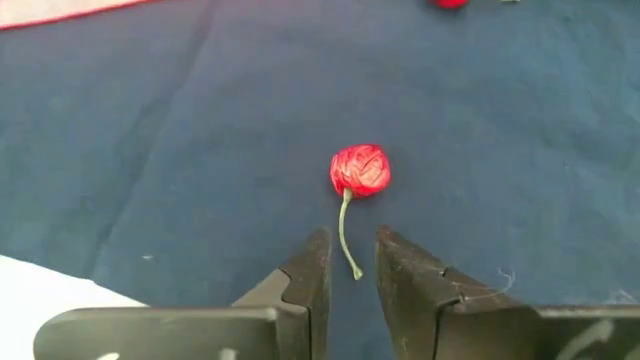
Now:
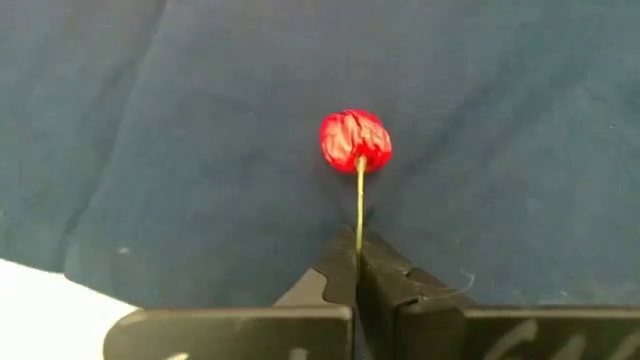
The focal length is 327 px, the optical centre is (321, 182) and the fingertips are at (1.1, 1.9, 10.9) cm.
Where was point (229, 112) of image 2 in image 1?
[249, 144]
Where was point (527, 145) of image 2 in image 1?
[501, 180]
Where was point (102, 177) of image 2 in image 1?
[130, 193]
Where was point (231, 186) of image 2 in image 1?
[246, 205]
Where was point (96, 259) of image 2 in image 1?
[122, 264]
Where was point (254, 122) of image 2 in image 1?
[271, 153]
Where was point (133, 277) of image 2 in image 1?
[154, 281]
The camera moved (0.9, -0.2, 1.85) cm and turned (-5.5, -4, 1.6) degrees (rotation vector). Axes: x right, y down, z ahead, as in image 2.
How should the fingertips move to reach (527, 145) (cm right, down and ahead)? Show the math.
Match in image 1: (501, 180)
Lens distortion: small
Corrected for the turn = (501, 180) rotated by (5.5, 4, -1.6) degrees = (533, 142)
Parallax in x = 533 − 527 = 6 px, too small to triangulate
Depth ≈ 10.8 cm
Right of the camera = (x − centre x) × depth / focal length = (527 − 321) × 10.8 / 327 = 6.8 cm
Down from the camera = (y − centre y) × depth / focal length = (145 − 182) × 10.8 / 327 = -1.2 cm
Offset = (right, down, depth) − fingertips = (6.8, -1.2, 10.8) − (1.1, 1.9, 10.9) = (5.7, -3.1, -0.1) cm
Would the fingertips close on that exact spot? no
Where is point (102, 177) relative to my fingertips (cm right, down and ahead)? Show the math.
Match in image 1: (130, 193)
Lens distortion: small
Corrected for the turn = (130, 193) rotated by (5.5, 4, -1.6) degrees = (159, 167)
Parallax in x = 159 − 102 = 57 px
Pixels from centre = 159 − 321 = -162 px
Depth = (focal length × move right − pixels from centre × move ahead) / parallax = (327 × 0.9 − (-162) × 1.85) / 57 = (294.3 − (-299.7)) / 57 = 594 / 57 = 10.4 cm
Right of the camera = (x − centre x) × depth / focal length = (102 − 321) × 10.4 / 327 = -7.0 cm
Down from the camera = (y − centre y) × depth / focal length = (177 − 182) × 10.4 / 327 = -0.2 cm
Offset = (right, down, depth) − fingertips = (-7.0, -0.2, 10.4) − (1.1, 1.9, 10.9) = (-8.1, -2.1, -0.5) cm
Would the fingertips close on that exact spot? no
